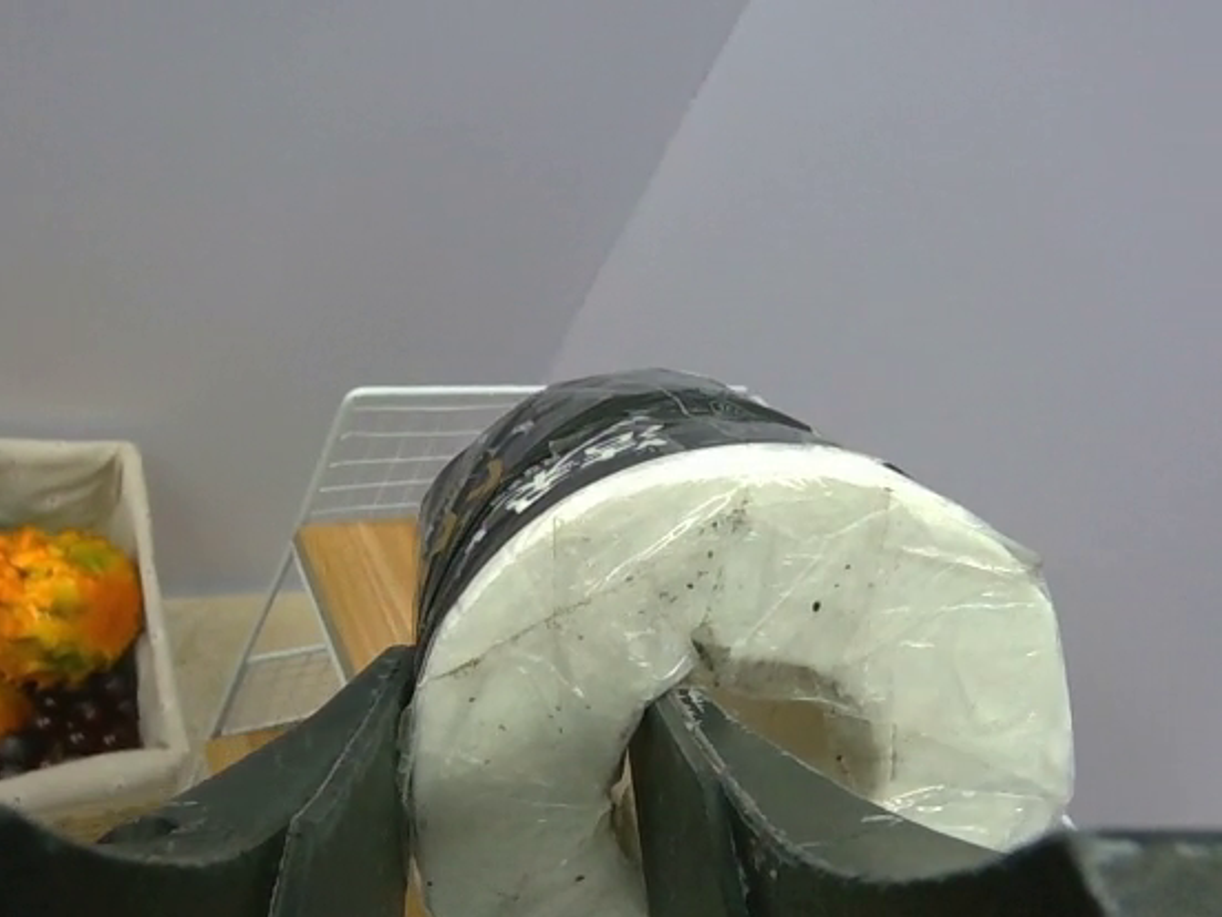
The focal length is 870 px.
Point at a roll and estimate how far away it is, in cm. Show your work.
Position in the image: (649, 532)
Opposite edges: (412, 828), (966, 512)
Apparent size = sqrt((966 - 412)^2 + (828 - 512)^2) = 638 px
Physical size: about 8.5 cm
Depth = focal length * physical size / apparent size = 870 * 8.5 / 638 = 11.6 cm
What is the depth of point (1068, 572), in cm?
39.3
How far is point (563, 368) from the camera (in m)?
0.705
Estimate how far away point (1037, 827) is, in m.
0.034
